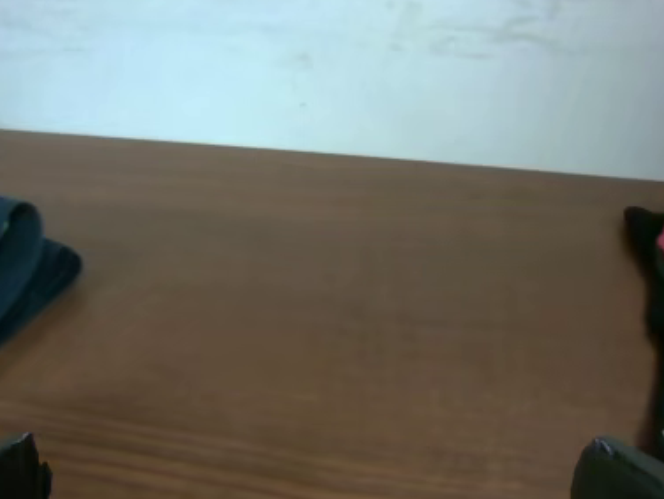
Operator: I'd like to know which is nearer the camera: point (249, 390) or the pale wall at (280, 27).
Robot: Pretty sure it's point (249, 390).
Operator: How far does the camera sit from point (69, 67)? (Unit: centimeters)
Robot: Point (69, 67) sits about 59.4 cm away.
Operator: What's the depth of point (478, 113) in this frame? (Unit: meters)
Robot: Point (478, 113) sits about 0.588 m away.
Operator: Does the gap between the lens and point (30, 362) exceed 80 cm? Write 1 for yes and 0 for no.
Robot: 0
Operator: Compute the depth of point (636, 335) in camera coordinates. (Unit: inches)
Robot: That's 15.4 in.
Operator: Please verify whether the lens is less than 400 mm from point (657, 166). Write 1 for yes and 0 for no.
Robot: 0
